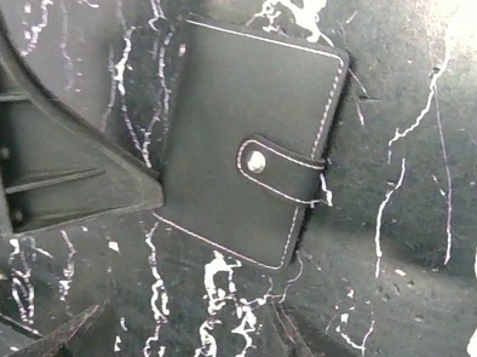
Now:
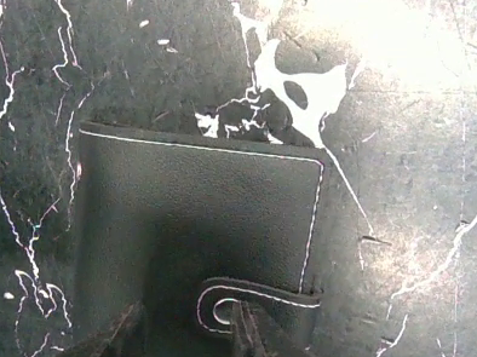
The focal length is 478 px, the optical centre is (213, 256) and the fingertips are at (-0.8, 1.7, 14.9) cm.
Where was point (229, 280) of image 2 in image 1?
[261, 138]
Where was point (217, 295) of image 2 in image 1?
[252, 148]
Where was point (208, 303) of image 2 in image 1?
[247, 154]
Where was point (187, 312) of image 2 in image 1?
[232, 159]
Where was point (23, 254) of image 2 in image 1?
[141, 156]
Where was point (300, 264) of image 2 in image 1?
[315, 136]
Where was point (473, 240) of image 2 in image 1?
[446, 82]
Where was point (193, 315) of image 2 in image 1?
[236, 161]
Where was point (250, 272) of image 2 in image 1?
[275, 135]
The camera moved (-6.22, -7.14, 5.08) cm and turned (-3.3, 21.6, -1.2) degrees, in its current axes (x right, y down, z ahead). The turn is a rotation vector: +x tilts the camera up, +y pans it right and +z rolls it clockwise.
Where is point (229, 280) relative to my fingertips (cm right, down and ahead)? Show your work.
In image 1: (261, 138)
Lens distortion: small
Without the rotation = (261, 138) rotated by (3.3, -21.6, 1.2) degrees = (79, 103)
Shift in y = 103 - 280 = -177 px
Pixels from centre = 103 - 256 = -153 px
Depth = (focal length * move down - pixels from centre * move ahead) / shift = (478 * (-7.14) - (-153) * 5.08) / (-177) = (-3412.92 - (-777.24)) / (-177) = -2635.68 / (-177) = 14.9 cm
Right of the camera = (x - centre x) * depth / focal length = (229 - 213) * 14.9 / 478 = 0.5 cm
Down from the camera = (y - centre y) * depth / focal length = (280 - 256) * 14.9 / 478 = 0.7 cm
From the fingertips = (right, down, depth) - fingertips = (0.5, 0.7, 14.9) - (-0.8, 1.7, 14.9) = (1.3, -1.0, 0.0) cm
Between the fingers? maybe
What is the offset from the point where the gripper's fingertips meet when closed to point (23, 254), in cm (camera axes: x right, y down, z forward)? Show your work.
In image 1: (141, 156)
Lens distortion: small
Without the rotation = (141, 156) rotated by (3.3, -21.6, 1.2) degrees = (-65, 106)
Shift in y = 106 - 254 = -148 px
Pixels from centre = 106 - 256 = -150 px
Depth = (focal length * move down - pixels from centre * move ahead) / shift = (478 * (-7.14) - (-150) * 5.08) / (-148) = (-3412.92 - (-762)) / (-148) = -2650.92 / (-148) = 17.9 cm
Right of the camera = (x - centre x) * depth / focal length = (23 - 213) * 17.9 / 478 = -7.1 cm
Down from the camera = (y - centre y) * depth / focal length = (254 - 256) * 17.9 / 478 = -0.1 cm
From the fingertips = (right, down, depth) - fingertips = (-7.1, -0.1, 17.9) - (-0.8, 1.7, 14.9) = (-6.3, -1.8, 3.0) cm
Between the fingers? no
